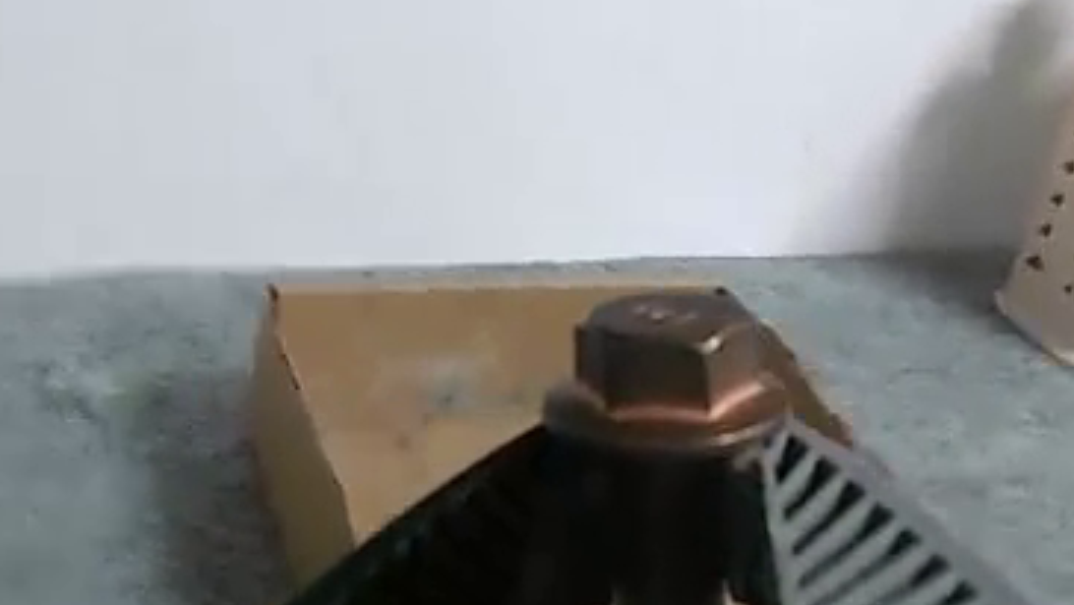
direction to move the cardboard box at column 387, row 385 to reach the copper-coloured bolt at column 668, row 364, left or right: right
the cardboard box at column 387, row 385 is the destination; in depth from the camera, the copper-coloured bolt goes farther
